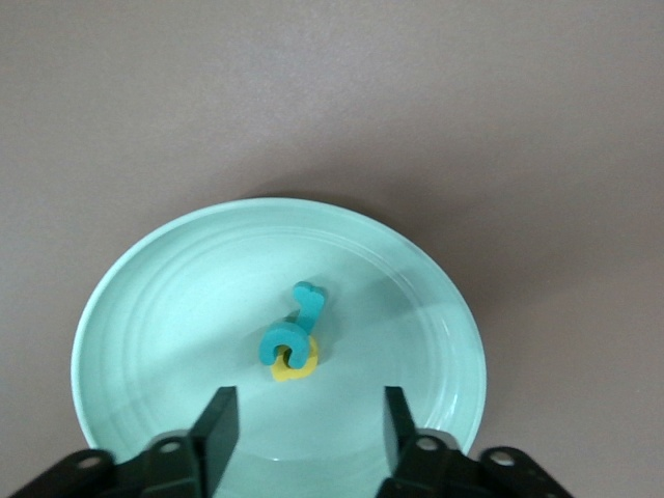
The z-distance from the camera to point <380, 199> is 19.2 cm.
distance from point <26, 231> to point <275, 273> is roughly 12.1 cm
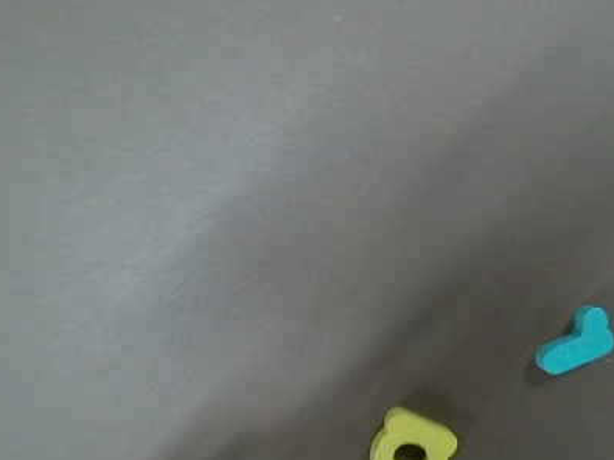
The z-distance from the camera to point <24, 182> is 19.2 cm.
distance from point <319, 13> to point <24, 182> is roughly 10.2 cm
